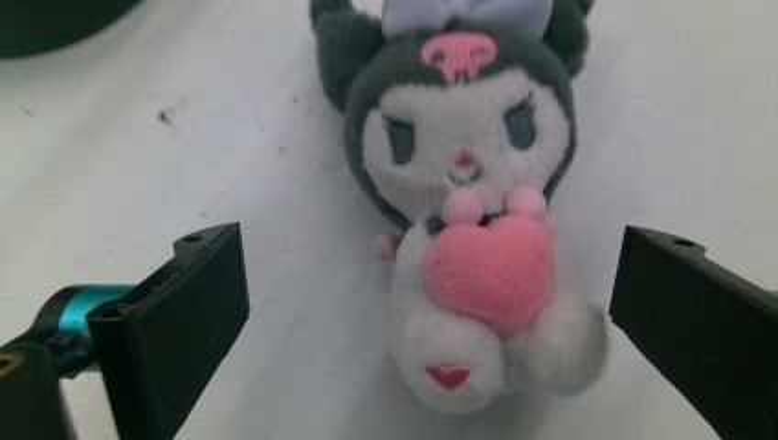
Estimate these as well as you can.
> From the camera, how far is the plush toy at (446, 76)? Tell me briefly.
The estimated depth of the plush toy at (446, 76) from the camera is 0.096 metres.
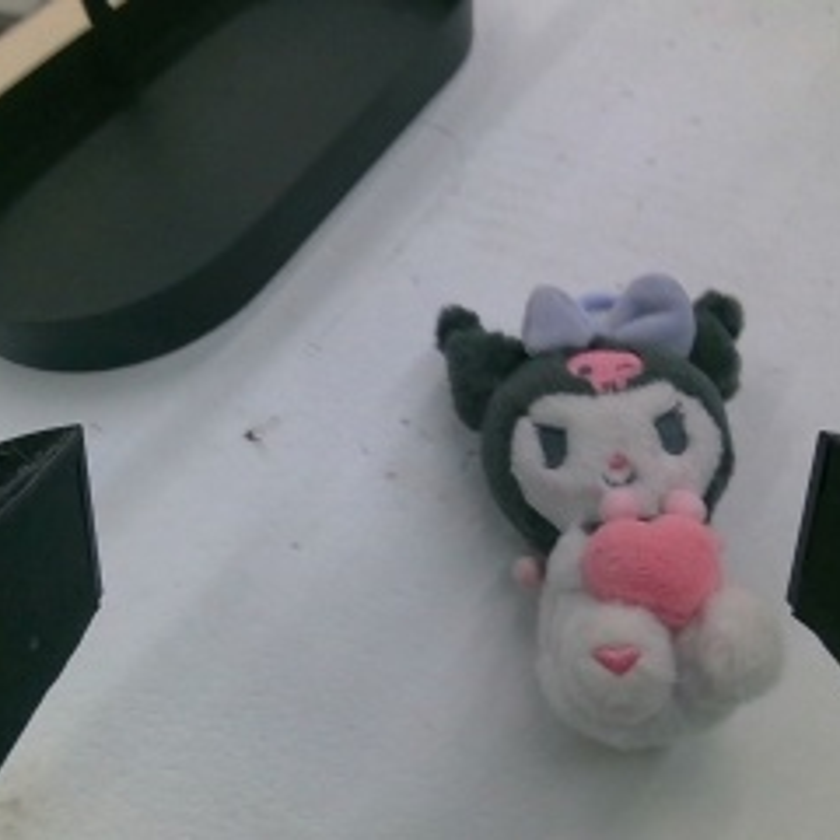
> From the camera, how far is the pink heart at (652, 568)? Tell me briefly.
The estimated depth of the pink heart at (652, 568) from the camera is 0.163 metres.
